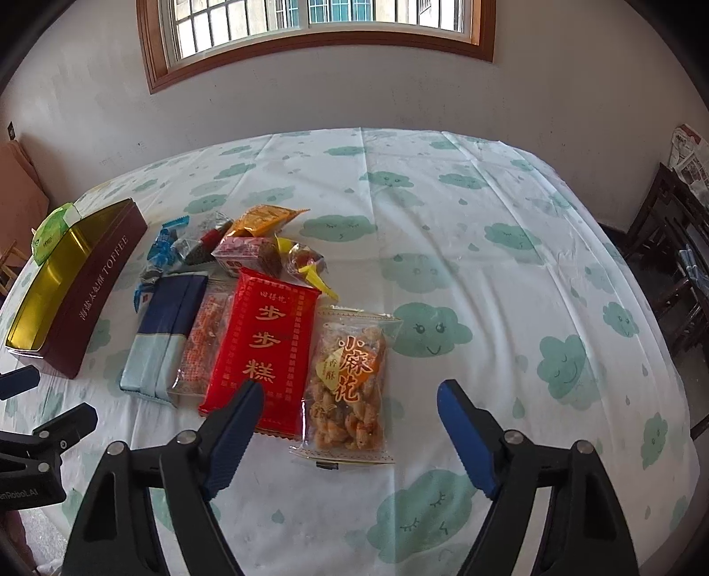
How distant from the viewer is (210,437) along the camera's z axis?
6.9cm

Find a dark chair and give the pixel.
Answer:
(664,266)

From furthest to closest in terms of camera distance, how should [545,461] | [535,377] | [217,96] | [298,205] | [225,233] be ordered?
[217,96] → [298,205] → [225,233] → [535,377] → [545,461]

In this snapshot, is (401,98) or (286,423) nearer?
(286,423)

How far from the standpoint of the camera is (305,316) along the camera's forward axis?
0.580 ft

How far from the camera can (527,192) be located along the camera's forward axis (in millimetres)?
312

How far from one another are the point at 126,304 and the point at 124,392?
0.329ft

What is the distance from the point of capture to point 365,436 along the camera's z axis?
0.126 m

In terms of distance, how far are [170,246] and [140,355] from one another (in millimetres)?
127

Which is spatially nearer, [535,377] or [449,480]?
[449,480]

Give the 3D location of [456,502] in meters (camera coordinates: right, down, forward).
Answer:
(0.059, 0.107, 0.112)

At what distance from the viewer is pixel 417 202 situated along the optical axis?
279mm

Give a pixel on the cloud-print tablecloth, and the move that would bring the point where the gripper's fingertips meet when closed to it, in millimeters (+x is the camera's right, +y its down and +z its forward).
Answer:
[487,247], offset (131, -93, 104)

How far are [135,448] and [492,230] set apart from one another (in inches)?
14.56

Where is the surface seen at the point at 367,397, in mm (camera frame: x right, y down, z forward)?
(9, 47, 136)

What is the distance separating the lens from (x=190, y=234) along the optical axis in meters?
0.219

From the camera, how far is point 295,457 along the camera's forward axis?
133 mm

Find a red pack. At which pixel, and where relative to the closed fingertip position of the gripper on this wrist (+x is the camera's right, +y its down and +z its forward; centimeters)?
(261,345), offset (-5.2, -1.3, 2.4)

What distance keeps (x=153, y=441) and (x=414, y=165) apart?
42.8 centimetres

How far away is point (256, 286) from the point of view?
174 millimetres
